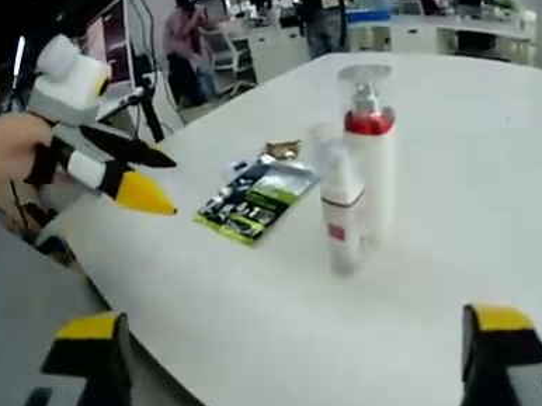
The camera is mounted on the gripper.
Width-wise, the smaller white bottle at (340,180) comes in at 2.9 cm.
In this image, the depth of the smaller white bottle at (340,180) is roughly 21.1 cm.
